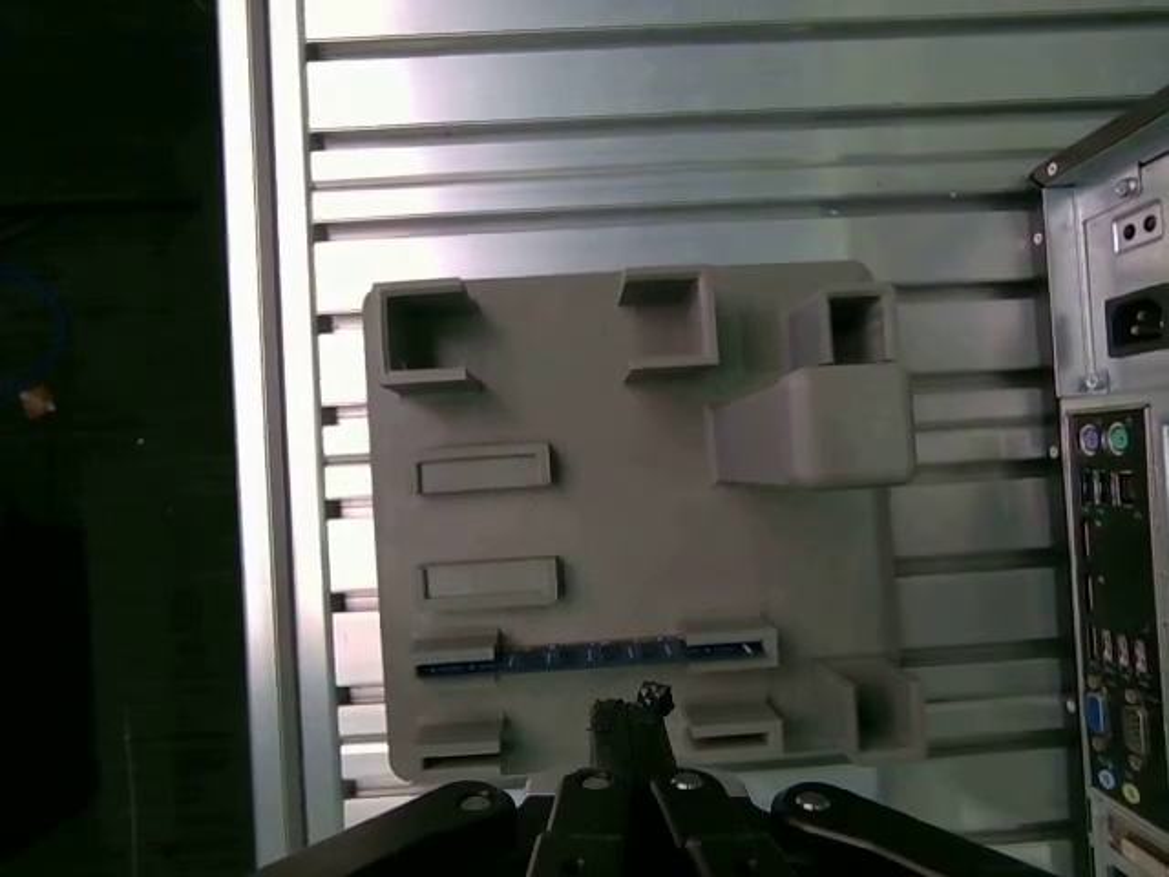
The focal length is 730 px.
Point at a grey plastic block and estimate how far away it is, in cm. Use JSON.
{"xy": [481, 466], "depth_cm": 29.4}
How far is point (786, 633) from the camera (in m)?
0.305
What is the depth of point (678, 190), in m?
0.315
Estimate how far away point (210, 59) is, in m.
1.131
